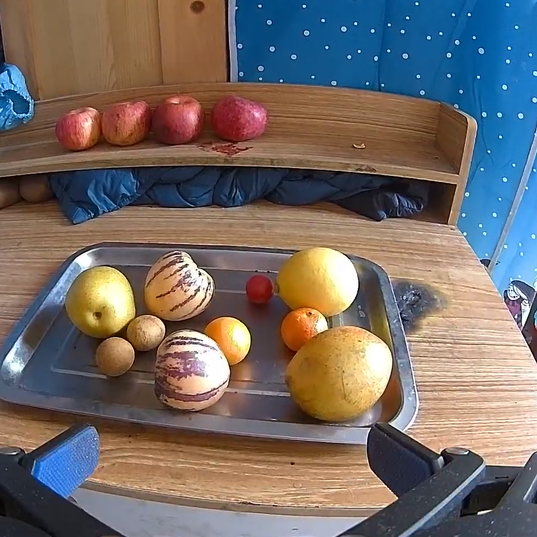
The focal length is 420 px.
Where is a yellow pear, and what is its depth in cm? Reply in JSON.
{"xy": [99, 300], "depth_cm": 28.3}
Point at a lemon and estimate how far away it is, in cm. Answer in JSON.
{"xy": [316, 281], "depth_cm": 30.3}
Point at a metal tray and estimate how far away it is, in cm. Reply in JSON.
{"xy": [27, 354], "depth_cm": 30.3}
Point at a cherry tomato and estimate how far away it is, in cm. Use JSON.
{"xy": [259, 288], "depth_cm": 34.0}
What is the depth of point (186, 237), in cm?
43.8
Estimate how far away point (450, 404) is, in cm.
25.8
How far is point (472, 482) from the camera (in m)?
0.074
